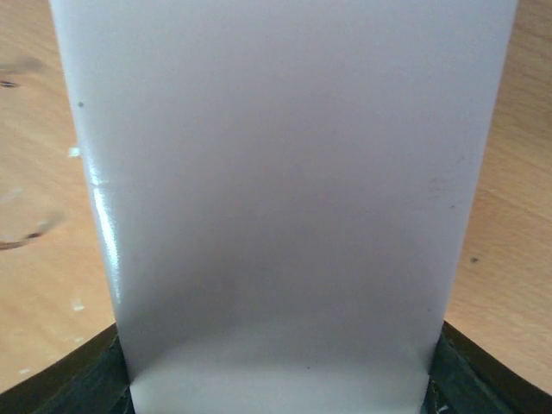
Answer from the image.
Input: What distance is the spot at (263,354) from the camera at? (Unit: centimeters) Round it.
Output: 6cm
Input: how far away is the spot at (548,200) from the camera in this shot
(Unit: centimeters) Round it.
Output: 14cm
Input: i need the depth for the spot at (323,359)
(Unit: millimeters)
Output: 66mm
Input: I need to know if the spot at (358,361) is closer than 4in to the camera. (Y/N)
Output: Y
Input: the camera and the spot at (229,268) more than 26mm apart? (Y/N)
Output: Y
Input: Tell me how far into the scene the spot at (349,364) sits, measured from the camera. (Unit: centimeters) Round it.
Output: 7cm
